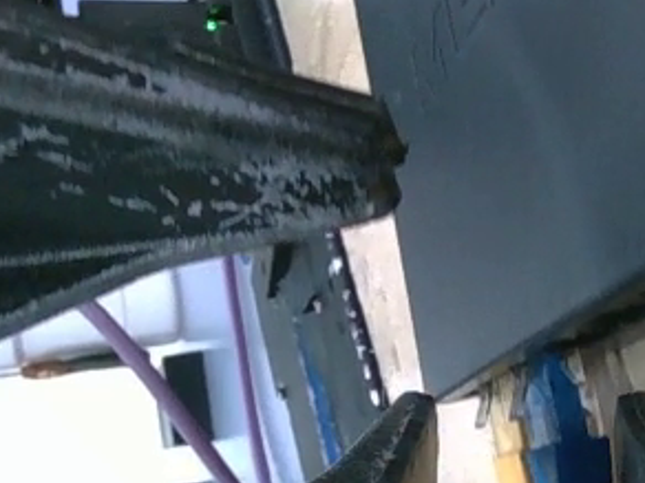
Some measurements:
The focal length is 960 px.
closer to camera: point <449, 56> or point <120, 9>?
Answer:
point <449, 56>
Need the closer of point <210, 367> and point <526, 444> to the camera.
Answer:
point <526, 444>
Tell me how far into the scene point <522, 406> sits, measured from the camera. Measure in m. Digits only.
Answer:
0.147
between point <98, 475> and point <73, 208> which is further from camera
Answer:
point <98, 475>
